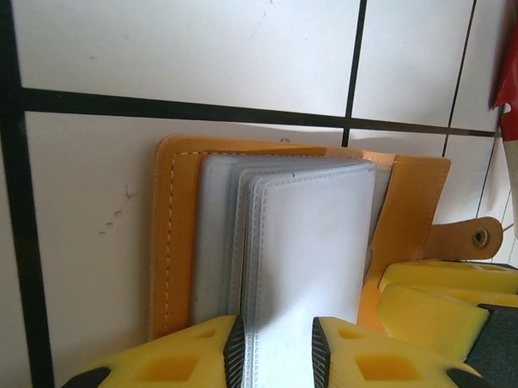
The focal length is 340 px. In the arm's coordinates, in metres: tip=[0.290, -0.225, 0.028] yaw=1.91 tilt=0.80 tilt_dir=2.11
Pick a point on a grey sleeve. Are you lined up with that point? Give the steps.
Grey sleeve: pixel (305, 241)
Where the gripper would land, going straight down: (273, 328)
Gap right in the picture ~ 0.013 m
Gap up in the picture ~ 0.023 m
Picture right, in the arm's axes = (cos(yaw), sin(yaw)) = (cos(1.91), sin(1.91)) = (-0.333, 0.943)
Picture up, in the arm's axes = (-sin(yaw), cos(yaw)) = (-0.943, -0.333)
Move = gap right * picture right + gap up * picture up = 0.013 * (-0.333, 0.943) + 0.023 * (-0.943, -0.333) = (-0.026, 0.005) m
Target = tip + move = (0.290, -0.225) + (-0.026, 0.005) = (0.264, -0.220) m
Distance to move = sqrt((-0.026)**2 + 0.005**2) = 0.026 m
Lined up (within 0.02 m)? 0.026 >= 0.02, so no
